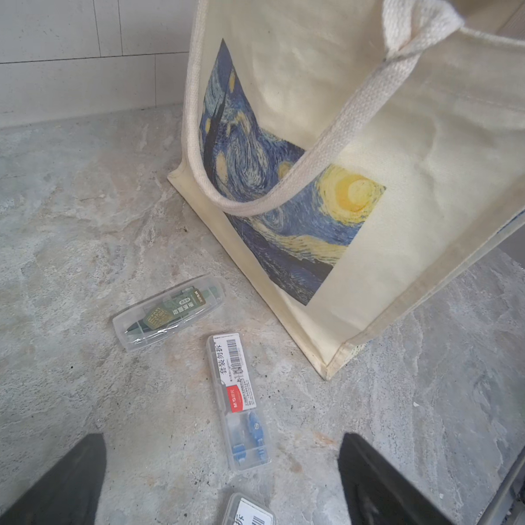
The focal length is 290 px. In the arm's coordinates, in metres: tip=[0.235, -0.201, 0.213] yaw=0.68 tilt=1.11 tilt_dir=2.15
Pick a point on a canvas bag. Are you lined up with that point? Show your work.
Canvas bag: pixel (386, 132)
Spot straight below the gripper: (179, 482)
Gap right in the image ≈ 0.094 m
Gap up in the image ≈ 0.153 m
Image right, in the arm's axes = (cos(yaw), sin(yaw)) = (cos(0.68), sin(0.68)) = (0.778, 0.629)
Image up, in the arm's axes = (-sin(yaw), cos(yaw)) = (-0.629, 0.778)
Move = gap right × image right + gap up × image up = 0.094 × (0.778, 0.629) + 0.153 × (-0.629, 0.778) = (-0.023, 0.178) m
Target = tip + move = (0.235, -0.201) + (-0.023, 0.178) = (0.212, -0.023) m
Length of the move = √((-0.023)² + 0.178²) = 0.179 m
Lined up (within 0.02 m)? 0.179 ≥ 0.02, so no
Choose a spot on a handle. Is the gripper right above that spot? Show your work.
Handle: pixel (418, 22)
Spot straight below the gripper: (179, 482)
Gap right in the image ≈ 0.070 m
Gap up in the image ≈ 0.140 m
Image right, in the arm's axes = (cos(yaw), sin(yaw)) = (cos(0.68), sin(0.68)) = (0.778, 0.629)
Image up, in the arm's axes = (-sin(yaw), cos(yaw)) = (-0.629, 0.778)
Move = gap right × image right + gap up × image up = 0.070 × (0.778, 0.629) + 0.140 × (-0.629, 0.778) = (-0.034, 0.153) m
Target = tip + move = (0.235, -0.201) + (-0.034, 0.153) = (0.201, -0.048) m
Length of the move = √((-0.034)² + 0.153²) = 0.157 m
Lined up (within 0.02 m)? 0.157 ≥ 0.02, so no
